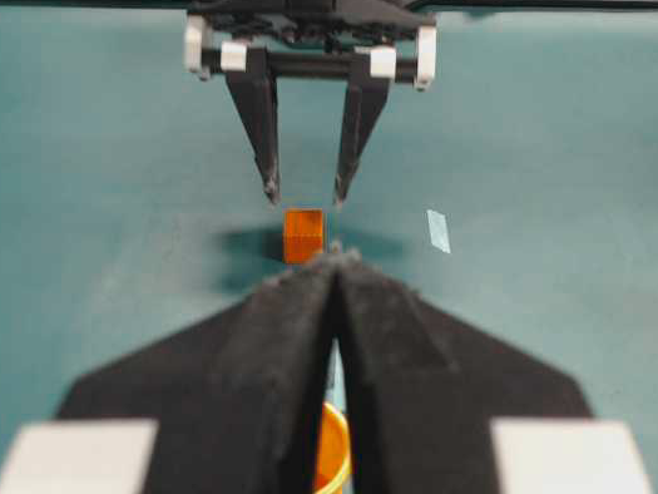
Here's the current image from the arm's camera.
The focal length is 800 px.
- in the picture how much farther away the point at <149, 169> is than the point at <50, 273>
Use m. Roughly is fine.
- 0.08 m
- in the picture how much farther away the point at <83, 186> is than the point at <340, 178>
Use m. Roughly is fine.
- 0.12 m
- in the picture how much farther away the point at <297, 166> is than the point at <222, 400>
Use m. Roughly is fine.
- 0.54 m
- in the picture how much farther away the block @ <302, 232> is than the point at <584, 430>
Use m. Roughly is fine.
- 0.45 m
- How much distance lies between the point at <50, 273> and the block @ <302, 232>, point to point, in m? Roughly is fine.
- 0.17 m
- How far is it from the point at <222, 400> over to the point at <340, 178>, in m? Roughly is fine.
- 0.40 m
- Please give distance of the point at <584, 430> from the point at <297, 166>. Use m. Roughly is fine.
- 0.55 m
